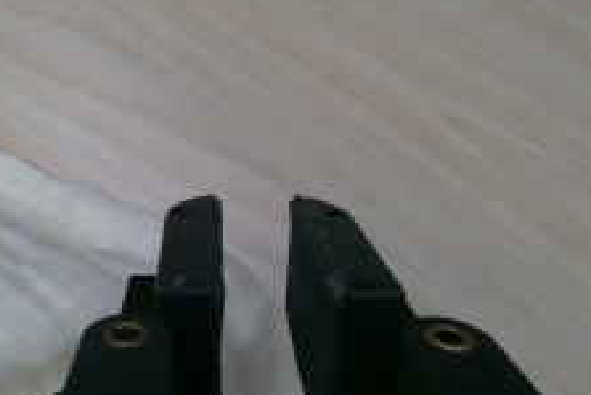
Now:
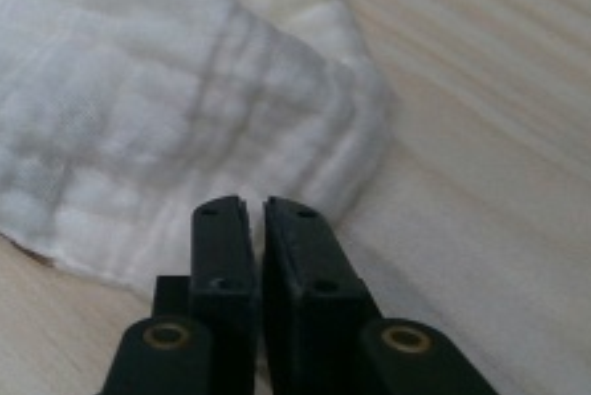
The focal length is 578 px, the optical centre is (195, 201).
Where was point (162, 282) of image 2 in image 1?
on the gripper
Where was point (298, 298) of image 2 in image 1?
on the gripper
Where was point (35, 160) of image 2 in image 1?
out of view
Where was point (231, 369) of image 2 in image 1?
on the gripper
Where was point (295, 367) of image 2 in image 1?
on the gripper
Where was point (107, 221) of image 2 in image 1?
out of view
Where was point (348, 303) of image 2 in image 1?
on the gripper
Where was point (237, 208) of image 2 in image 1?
on the gripper
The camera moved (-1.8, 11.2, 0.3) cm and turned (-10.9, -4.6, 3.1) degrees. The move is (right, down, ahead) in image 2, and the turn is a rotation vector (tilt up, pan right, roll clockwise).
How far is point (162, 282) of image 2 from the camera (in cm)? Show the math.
In image 1: it moves with the camera, so can't triangulate
Depth by eye ≈ 8.6 cm
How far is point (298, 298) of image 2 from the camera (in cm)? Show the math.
In image 1: it moves with the camera, so can't triangulate
Depth by eye ≈ 7.2 cm
